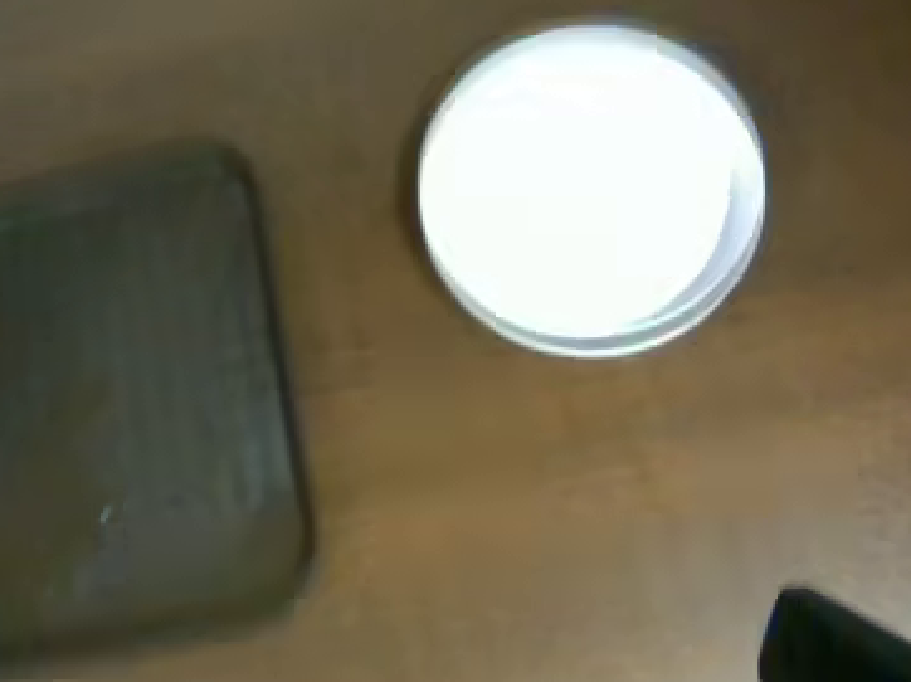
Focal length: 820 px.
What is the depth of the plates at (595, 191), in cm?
44.7
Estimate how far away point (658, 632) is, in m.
0.41
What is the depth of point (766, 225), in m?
0.46
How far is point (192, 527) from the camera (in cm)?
46.1
